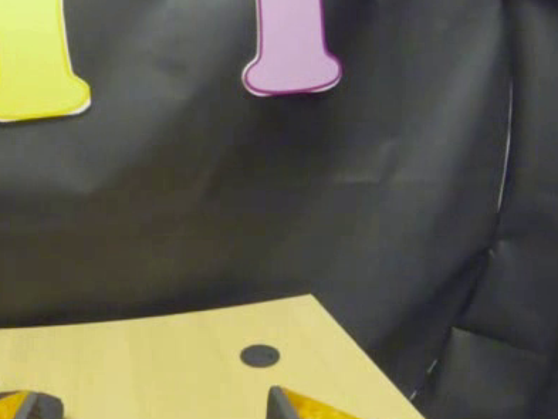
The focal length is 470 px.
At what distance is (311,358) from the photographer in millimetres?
627

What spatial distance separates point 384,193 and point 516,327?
43.3cm

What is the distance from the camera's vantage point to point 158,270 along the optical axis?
2.372 ft

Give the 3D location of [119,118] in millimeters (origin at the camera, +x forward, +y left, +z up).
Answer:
(629, 228, 153)

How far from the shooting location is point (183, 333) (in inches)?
27.45

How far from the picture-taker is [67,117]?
61.0cm

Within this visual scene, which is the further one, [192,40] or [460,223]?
[460,223]

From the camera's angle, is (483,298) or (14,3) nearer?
(14,3)

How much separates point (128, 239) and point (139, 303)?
0.443 feet

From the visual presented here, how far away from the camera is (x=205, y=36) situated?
0.627m

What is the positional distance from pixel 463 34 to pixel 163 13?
522 mm

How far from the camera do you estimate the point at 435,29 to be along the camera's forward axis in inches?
28.22

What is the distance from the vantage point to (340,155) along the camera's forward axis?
0.739m

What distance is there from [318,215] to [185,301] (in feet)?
0.916

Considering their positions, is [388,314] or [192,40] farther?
[388,314]

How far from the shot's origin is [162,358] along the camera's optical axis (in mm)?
633

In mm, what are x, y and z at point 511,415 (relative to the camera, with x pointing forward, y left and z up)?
(801, -531, -473)

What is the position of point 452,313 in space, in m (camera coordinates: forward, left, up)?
(0.928, -0.386, -0.244)

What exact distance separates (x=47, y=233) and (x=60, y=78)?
27.8 centimetres

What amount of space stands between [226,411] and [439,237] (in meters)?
0.530

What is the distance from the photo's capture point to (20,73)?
0.571 metres
